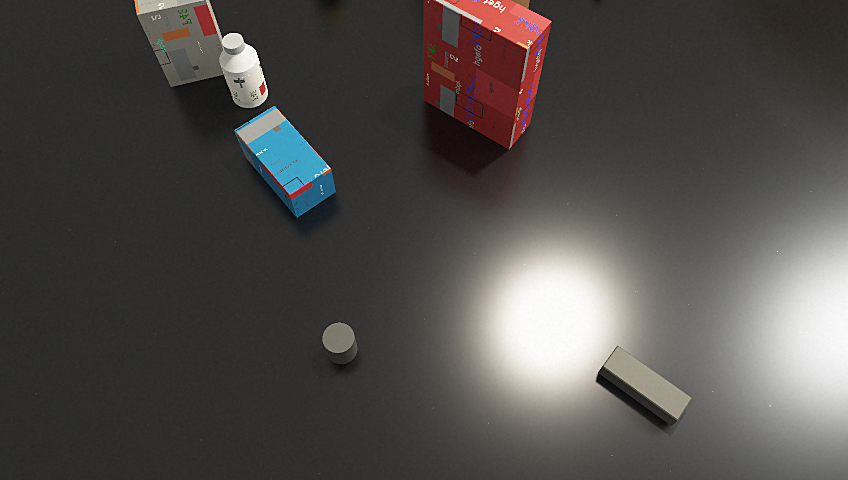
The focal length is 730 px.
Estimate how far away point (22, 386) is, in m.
0.928
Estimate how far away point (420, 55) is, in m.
1.181
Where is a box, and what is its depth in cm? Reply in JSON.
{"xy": [286, 161], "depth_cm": 101.0}
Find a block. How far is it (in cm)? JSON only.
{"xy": [645, 385], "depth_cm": 90.0}
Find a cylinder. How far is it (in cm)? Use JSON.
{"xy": [340, 343], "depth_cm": 90.7}
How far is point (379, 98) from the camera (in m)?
1.141
